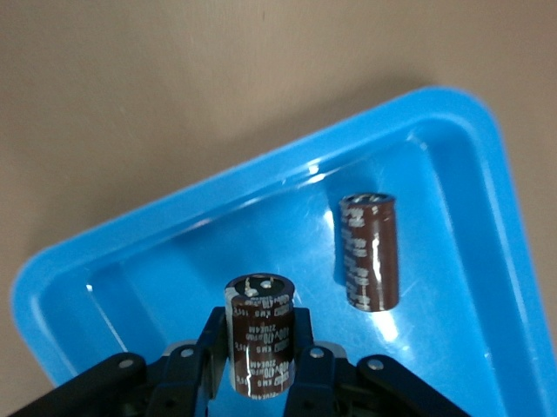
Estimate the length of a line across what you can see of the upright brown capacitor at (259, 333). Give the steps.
Real span ≈ 5.2 cm
Edges: (259, 274), (259, 399)
Apparent span = 399 - 274 = 125 px
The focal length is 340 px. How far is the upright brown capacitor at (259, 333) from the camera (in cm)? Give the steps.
Distance from the camera = focal length · real span / apparent span = 340 · 5.2 / 125 = 14.1 cm
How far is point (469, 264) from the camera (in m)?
0.20
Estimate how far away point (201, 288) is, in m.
0.20
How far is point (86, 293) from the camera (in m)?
0.19
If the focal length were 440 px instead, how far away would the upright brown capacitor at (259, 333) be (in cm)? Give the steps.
Distance from the camera = focal length · real span / apparent span = 440 · 5.2 / 125 = 18.3 cm
